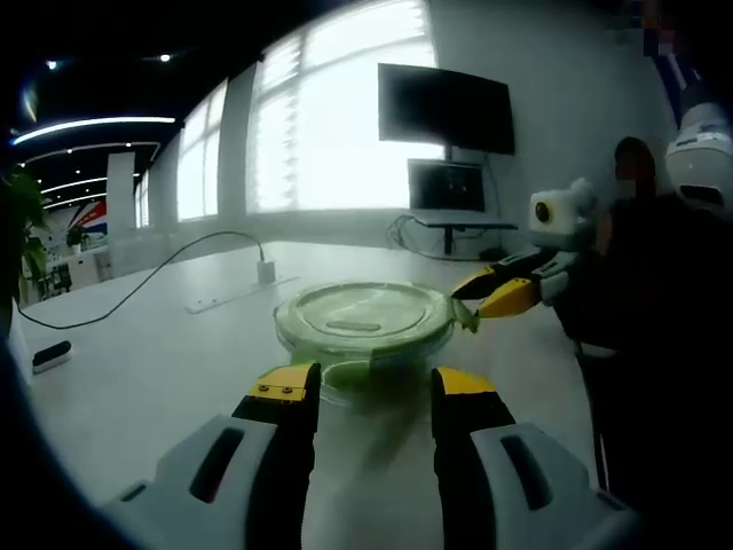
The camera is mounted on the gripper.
What is the depth value of point (230, 154)? I need it in metres. 2.158
Distance from point (435, 226) to point (230, 154)? I need it in metres. 2.567
Give me the range from the camera to point (242, 413). I need it in metres. 0.064
Do you think point (425, 342) or point (435, 226) is closer to the camera? point (425, 342)
